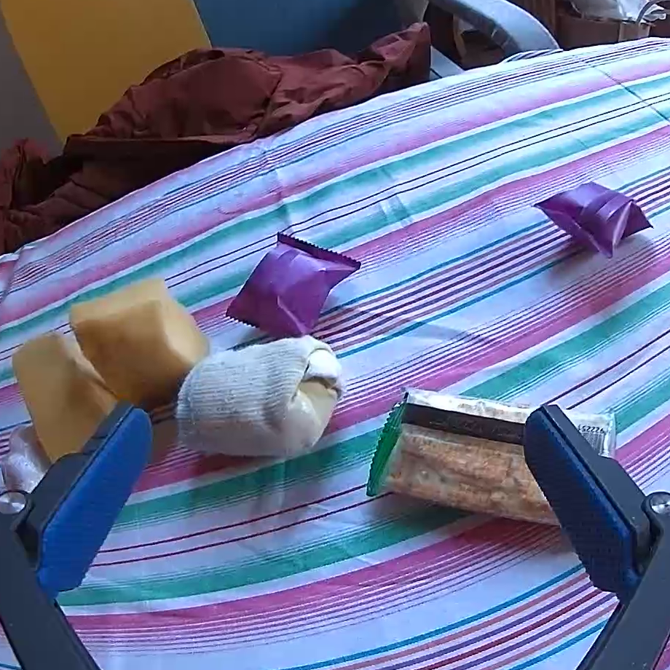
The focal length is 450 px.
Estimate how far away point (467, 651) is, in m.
0.129
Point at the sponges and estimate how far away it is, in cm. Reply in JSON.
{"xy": [135, 340], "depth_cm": 21.0}
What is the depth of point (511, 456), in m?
0.164
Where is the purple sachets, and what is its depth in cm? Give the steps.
Pixel: (291, 287)
Endpoints: (263, 330), (320, 247)
Apparent size = sqrt((320 - 263)^2 + (330 - 247)^2) = 101 px
Physical size ≈ 5.8 cm
Depth = focal length * physical size / apparent size = 450 * 5.8 / 101 = 25.8 cm
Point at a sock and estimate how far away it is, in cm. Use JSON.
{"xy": [259, 407], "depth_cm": 18.5}
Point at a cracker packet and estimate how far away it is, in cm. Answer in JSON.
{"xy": [474, 464], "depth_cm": 16.7}
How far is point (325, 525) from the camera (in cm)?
18.3
